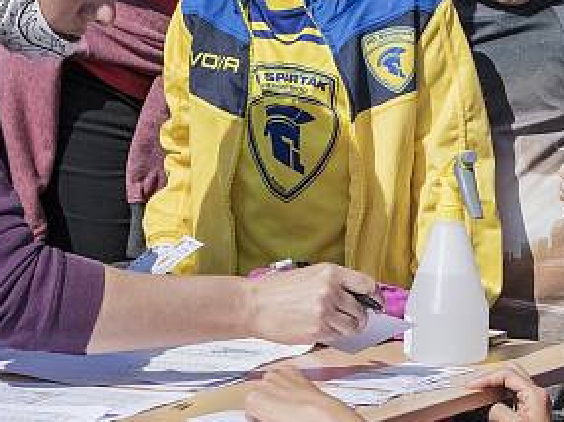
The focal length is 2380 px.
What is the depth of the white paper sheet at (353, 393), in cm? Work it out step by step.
Edge pixels: (321, 387), (386, 402)
Real size ≈ 9.2 cm
Size in the image = √((386 − 321)² + (402 − 387)²) = 67 px
Depth = focal length × real size / size in the image = 2380 × 9.2 / 67 = 326.8 cm
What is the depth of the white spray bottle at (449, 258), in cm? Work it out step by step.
Edge pixels: (457, 155), (456, 366)
Real size ≈ 31.9 cm
Size in the image = √((457 − 456)² + (366 − 155)²) = 211 px
Depth = focal length × real size / size in the image = 2380 × 31.9 / 211 = 359.8 cm
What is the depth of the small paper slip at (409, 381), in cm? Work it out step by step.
Edge pixels: (325, 385), (475, 370)
Real size ≈ 21.8 cm
Size in the image = √((475 − 325)² + (385 − 370)²) = 151 px
Depth = focal length × real size / size in the image = 2380 × 21.8 / 151 = 343.6 cm
